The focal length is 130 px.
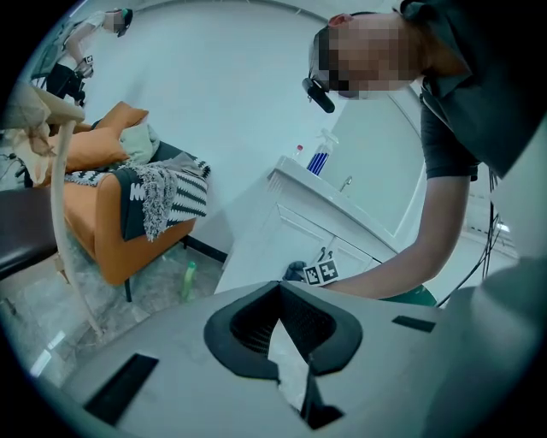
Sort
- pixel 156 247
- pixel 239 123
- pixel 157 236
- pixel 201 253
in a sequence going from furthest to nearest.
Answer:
1. pixel 201 253
2. pixel 239 123
3. pixel 156 247
4. pixel 157 236

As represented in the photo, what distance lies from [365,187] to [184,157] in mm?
1529

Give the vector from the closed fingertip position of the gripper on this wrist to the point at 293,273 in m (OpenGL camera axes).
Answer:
(0.067, -0.164, -0.376)

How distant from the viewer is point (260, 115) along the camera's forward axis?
751 millimetres

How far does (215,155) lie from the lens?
78.1 cm

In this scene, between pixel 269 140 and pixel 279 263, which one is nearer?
pixel 279 263

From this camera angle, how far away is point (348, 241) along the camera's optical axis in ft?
1.71

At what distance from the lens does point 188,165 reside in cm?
66.2

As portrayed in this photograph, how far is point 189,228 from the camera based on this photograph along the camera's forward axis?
82.6 cm

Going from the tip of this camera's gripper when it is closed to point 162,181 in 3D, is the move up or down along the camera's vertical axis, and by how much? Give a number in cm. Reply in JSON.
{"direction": "up", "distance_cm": 17.7}

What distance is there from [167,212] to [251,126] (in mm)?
747

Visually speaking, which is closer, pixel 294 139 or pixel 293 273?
pixel 293 273

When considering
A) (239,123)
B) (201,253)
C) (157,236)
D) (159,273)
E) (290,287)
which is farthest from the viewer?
(201,253)

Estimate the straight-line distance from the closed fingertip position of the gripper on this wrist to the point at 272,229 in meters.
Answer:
0.35

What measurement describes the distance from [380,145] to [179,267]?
206.5 cm

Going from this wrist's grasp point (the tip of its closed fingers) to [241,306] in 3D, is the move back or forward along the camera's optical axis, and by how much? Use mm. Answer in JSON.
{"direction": "back", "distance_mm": 44}

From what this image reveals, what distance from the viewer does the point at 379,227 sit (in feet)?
1.60

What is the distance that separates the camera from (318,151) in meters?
0.46

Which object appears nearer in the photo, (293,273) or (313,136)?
(293,273)

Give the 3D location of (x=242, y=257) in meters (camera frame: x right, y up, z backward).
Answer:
(-0.123, -0.147, -0.472)

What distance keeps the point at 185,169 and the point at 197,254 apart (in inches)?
25.35

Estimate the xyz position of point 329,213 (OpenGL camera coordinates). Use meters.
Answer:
(0.210, 0.019, -0.471)

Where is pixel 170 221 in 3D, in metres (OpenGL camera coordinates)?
(-0.410, -0.014, -0.429)

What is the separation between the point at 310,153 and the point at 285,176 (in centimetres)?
60.6

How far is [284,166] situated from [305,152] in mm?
602

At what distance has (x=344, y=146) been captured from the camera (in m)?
0.99

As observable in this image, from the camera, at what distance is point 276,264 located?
19.84 inches
